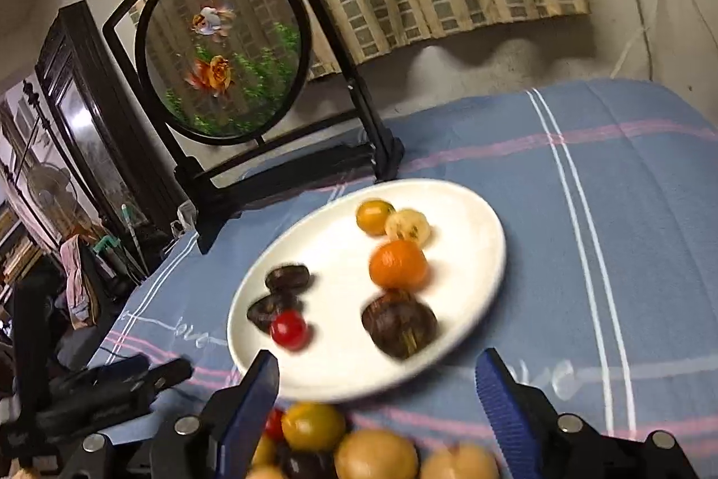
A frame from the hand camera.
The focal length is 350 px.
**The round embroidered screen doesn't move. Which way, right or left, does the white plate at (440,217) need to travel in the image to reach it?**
left

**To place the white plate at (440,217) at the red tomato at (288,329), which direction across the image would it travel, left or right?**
left

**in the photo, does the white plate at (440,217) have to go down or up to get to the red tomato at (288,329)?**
down

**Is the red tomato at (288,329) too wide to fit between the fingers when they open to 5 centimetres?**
no

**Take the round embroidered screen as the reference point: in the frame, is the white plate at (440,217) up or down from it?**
down

